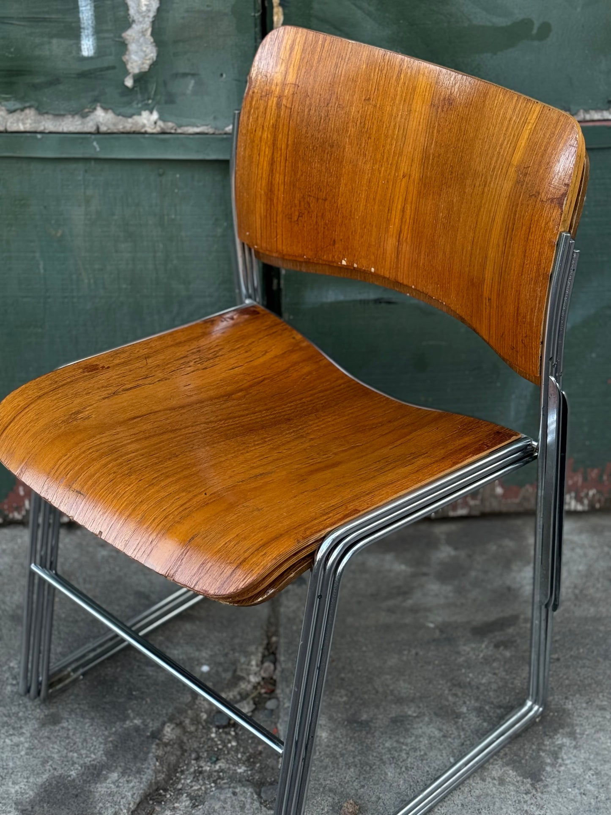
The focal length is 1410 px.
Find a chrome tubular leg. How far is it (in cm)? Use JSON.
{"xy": [548, 545], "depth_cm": 177.9}
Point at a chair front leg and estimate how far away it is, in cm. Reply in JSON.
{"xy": [38, 600], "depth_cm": 197.6}
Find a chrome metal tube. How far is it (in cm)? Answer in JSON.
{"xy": [158, 657], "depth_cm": 177.9}
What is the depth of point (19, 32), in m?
2.03
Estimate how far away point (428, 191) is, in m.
1.77
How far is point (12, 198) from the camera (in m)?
2.16
